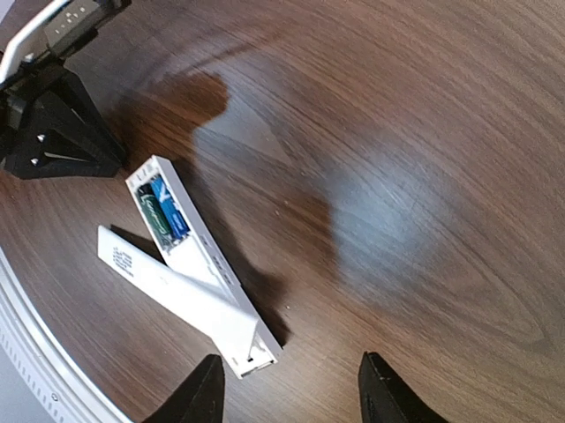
[INFO] the blue battery left-right offset from the gripper axis: left: 6.6 centimetres
[INFO] fingertip approach offset of the blue battery: 9.0 centimetres
[INFO] in-hand camera vertical offset from the gripper axis to the blue battery: up: 0.9 centimetres
